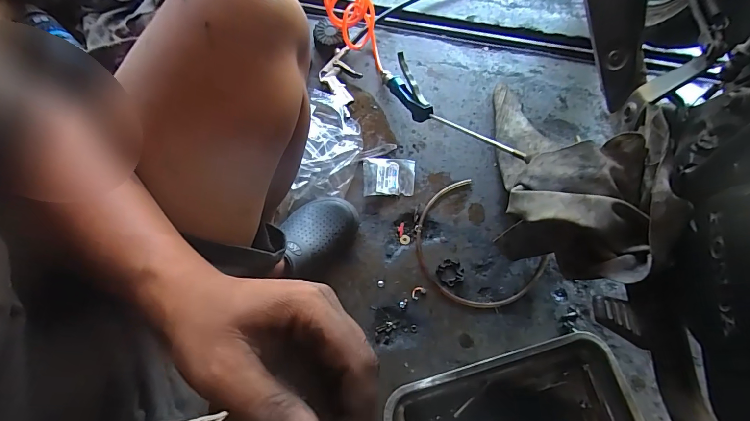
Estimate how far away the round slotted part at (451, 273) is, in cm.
63.5
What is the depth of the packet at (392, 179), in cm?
68.8
